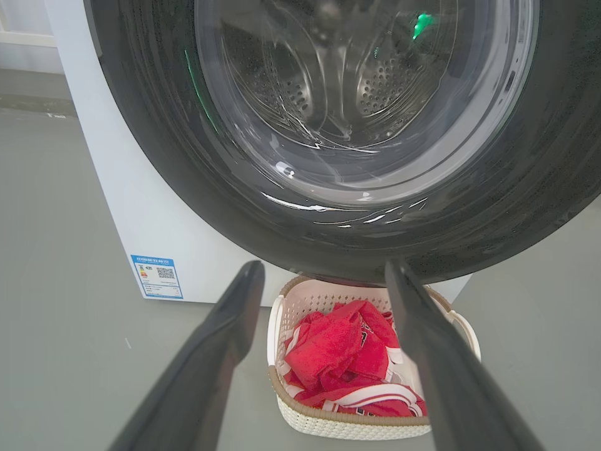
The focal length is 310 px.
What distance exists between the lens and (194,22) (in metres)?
0.325

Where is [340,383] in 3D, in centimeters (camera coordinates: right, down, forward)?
(6.6, 25.5, 47.5)

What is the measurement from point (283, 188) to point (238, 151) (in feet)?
0.236

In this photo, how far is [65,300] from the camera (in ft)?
2.081

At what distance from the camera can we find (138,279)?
59.3cm

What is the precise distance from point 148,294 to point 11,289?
29.8cm

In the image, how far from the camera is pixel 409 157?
407mm

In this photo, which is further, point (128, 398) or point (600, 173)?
point (128, 398)

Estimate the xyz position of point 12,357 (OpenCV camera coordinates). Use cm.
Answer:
(-50.6, 23.1, 53.8)

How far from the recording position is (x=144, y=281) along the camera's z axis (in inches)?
23.37

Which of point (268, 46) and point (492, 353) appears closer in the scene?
point (268, 46)

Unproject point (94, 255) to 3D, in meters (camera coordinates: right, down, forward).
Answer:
(-0.477, 0.069, 0.733)

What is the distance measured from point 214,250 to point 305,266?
18.7cm

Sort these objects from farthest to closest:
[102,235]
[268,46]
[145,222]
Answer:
[102,235], [145,222], [268,46]

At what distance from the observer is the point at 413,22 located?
0.331 metres

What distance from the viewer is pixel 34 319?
599mm

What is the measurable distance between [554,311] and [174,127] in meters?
0.930

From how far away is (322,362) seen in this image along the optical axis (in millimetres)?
422

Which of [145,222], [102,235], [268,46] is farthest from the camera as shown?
[102,235]

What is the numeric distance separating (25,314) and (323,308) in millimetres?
581

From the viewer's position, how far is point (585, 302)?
2.400 feet

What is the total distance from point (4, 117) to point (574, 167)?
1.583m
